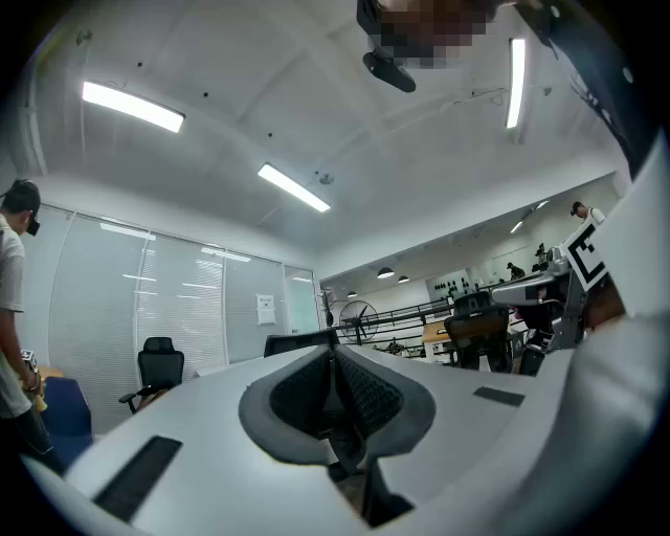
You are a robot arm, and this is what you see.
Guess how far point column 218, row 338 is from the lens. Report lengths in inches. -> 63.9 in
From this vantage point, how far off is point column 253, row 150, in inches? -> 75.3 in
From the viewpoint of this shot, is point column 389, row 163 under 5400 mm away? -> yes
